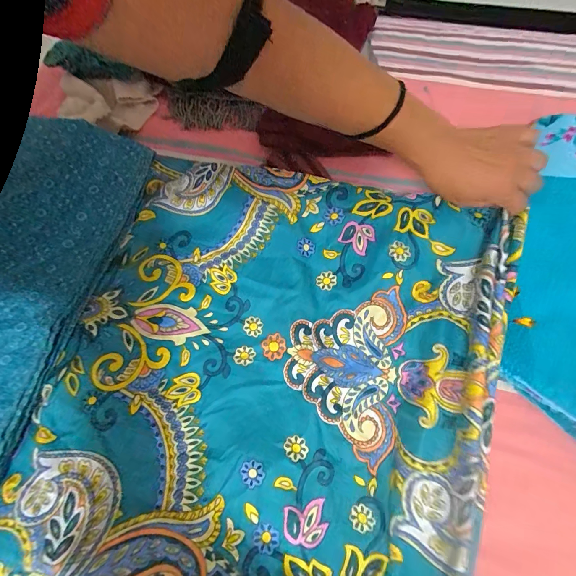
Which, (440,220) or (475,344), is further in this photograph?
(440,220)

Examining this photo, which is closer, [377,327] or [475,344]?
[475,344]

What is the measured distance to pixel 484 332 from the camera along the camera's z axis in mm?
323

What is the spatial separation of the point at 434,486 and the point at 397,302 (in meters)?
0.186

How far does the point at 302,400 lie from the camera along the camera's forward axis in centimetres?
37.9

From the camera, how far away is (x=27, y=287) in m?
0.439

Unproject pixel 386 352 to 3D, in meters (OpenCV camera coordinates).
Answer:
(0.111, 0.073, 0.381)

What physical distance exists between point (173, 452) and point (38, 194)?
40.0 cm

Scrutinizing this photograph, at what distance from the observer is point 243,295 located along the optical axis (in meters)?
0.433

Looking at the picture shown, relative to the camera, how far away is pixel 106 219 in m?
0.480

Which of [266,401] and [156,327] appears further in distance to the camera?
[156,327]

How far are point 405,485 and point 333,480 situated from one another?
7.0cm

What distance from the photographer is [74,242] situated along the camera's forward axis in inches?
18.42

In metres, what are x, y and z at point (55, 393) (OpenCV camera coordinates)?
(-0.275, 0.125, 0.398)

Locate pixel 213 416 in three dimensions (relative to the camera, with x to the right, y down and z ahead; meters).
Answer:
(-0.084, 0.145, 0.379)

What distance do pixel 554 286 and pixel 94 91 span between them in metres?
0.740

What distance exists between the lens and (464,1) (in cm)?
121.6

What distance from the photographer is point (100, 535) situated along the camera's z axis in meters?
0.327

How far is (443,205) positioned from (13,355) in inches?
22.06

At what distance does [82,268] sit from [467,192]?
484mm

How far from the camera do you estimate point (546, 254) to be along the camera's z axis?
16.62 inches

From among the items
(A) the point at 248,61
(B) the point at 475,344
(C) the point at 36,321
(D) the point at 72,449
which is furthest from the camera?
(C) the point at 36,321

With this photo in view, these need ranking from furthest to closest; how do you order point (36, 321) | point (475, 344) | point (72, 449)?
point (36, 321) → point (72, 449) → point (475, 344)
